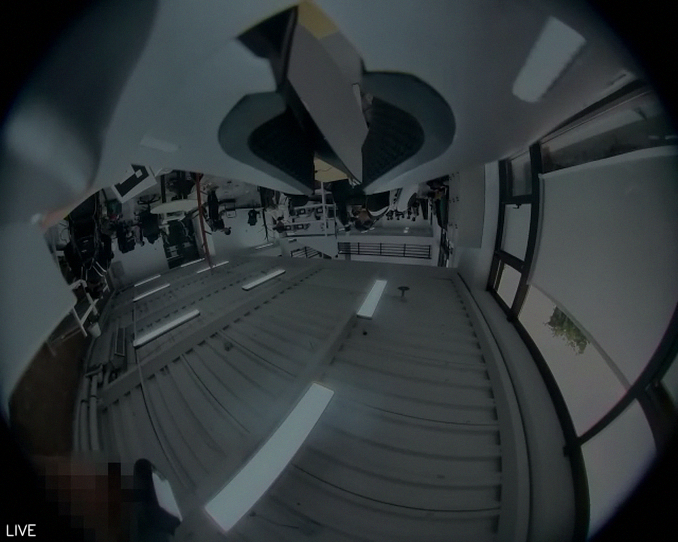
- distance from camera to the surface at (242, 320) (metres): 2.55
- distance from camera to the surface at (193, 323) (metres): 2.37
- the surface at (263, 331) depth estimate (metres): 2.26
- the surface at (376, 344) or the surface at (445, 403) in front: surface at (445, 403)
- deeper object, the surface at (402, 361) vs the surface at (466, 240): surface at (466, 240)
